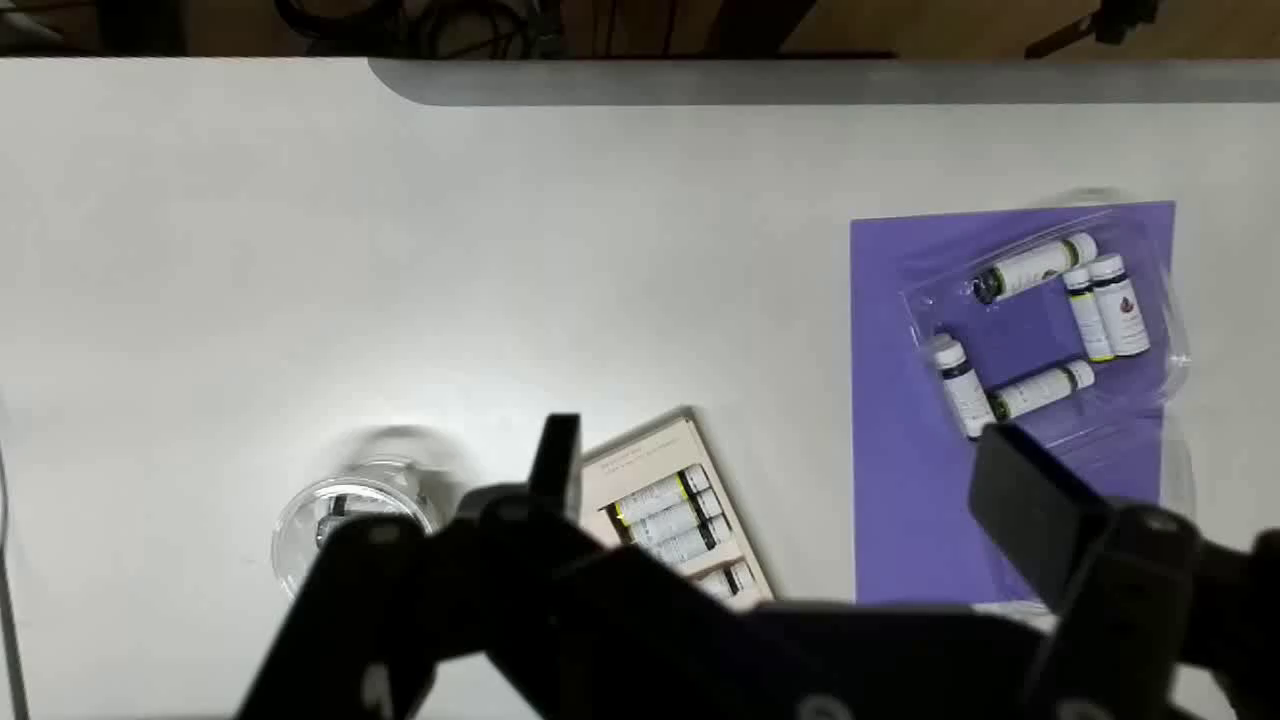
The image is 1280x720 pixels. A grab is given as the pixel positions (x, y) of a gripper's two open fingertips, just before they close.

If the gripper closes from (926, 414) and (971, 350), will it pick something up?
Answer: Yes

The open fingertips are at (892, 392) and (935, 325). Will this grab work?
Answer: No

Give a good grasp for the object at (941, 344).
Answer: [[910, 394], [987, 360]]

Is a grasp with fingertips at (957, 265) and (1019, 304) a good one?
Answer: Yes

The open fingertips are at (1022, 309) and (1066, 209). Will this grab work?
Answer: Yes

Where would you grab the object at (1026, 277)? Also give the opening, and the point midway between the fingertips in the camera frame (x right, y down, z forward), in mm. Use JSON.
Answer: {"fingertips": [[1013, 306], [1074, 218]], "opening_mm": 80, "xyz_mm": [312, -78, 572]}

